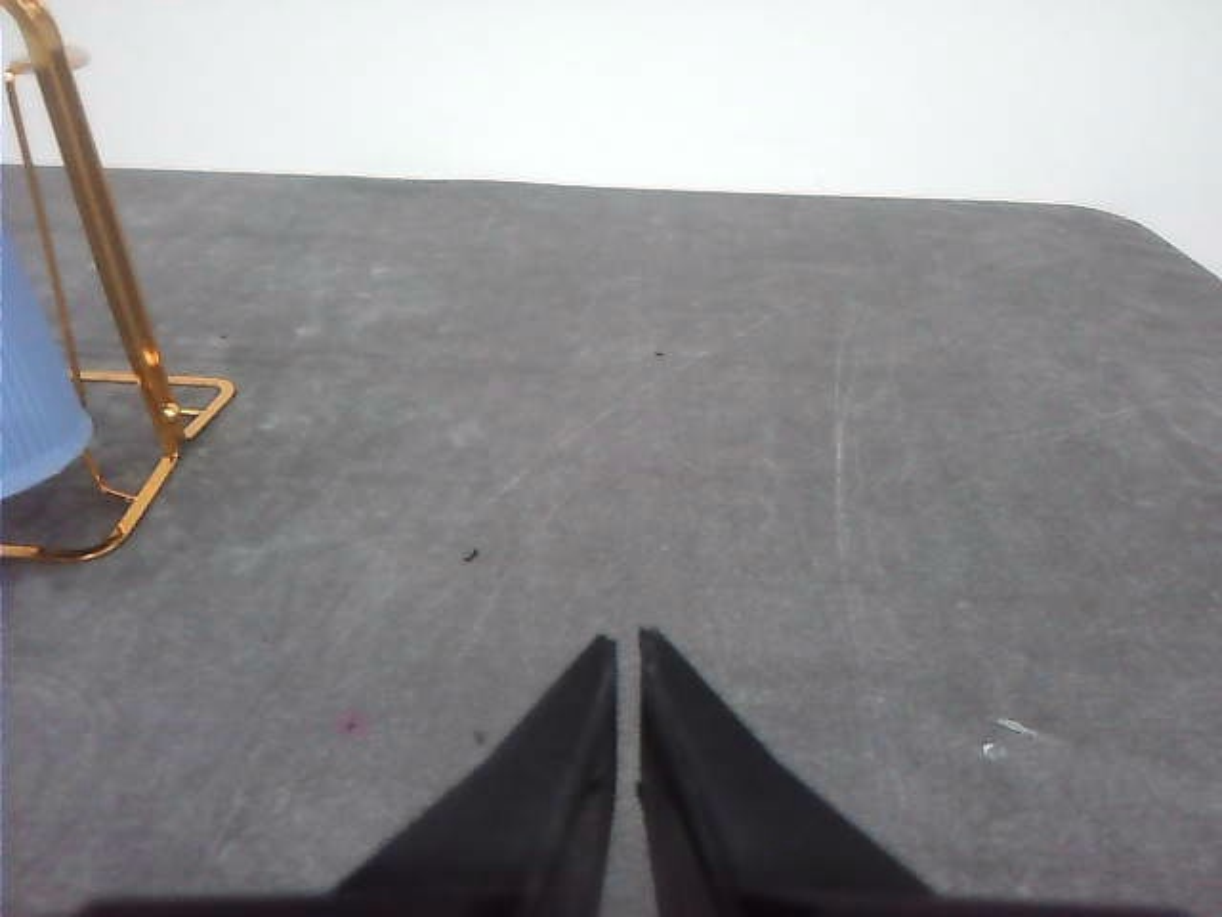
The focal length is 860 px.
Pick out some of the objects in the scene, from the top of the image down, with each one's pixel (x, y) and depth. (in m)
1. gold metal stand: [174, 425]; 0.348 m
2. blue ribbed lampshade: [44, 426]; 0.273 m

